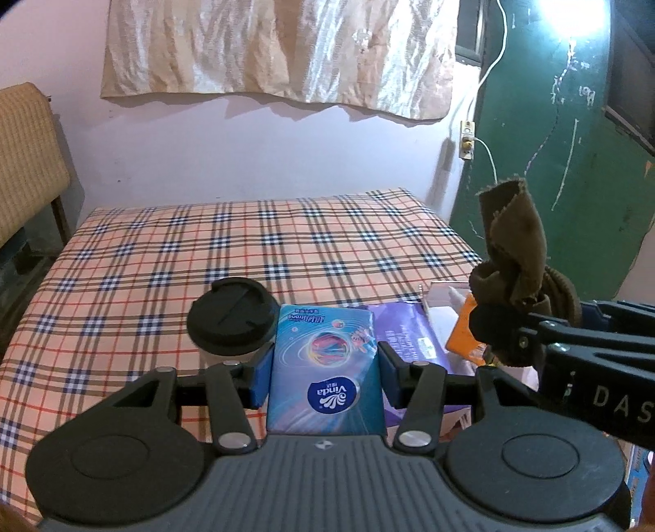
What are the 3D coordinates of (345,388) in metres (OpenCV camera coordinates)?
(0.007, 0.046, 0.124)

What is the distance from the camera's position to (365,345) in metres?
0.141

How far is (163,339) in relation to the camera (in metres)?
0.361

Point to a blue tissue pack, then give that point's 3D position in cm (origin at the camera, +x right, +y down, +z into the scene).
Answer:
(326, 368), at (-0.1, 3.9, 13.1)

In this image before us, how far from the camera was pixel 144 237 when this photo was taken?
53.1cm

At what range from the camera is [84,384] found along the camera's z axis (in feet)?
0.915

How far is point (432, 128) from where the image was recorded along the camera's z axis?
108.0 cm

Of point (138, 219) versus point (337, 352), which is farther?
point (138, 219)

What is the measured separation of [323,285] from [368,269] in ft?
0.304

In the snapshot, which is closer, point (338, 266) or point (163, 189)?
point (338, 266)

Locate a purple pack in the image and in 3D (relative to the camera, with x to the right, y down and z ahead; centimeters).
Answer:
(414, 327), at (9.2, 5.2, 32.1)

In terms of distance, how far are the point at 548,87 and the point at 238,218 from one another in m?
1.005

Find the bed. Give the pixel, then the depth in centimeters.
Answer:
(164, 254), 50.1 centimeters

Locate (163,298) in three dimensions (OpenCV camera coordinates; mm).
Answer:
(-251, 27, 417)

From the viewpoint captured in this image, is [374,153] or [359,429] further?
[374,153]

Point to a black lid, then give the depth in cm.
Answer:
[229, 315], 25.2 cm

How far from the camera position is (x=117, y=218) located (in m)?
0.586

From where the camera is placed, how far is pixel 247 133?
96.8 centimetres

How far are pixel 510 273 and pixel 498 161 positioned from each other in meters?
1.114

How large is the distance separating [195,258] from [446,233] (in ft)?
1.735

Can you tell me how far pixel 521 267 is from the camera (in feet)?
0.311
